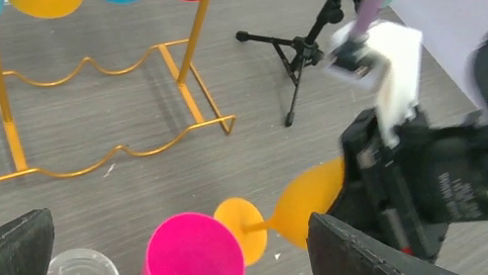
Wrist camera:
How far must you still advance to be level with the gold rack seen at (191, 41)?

38.3 centimetres.

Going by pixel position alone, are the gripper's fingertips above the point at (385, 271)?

Yes.

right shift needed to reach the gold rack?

Yes.

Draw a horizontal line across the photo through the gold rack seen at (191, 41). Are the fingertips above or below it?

Below.

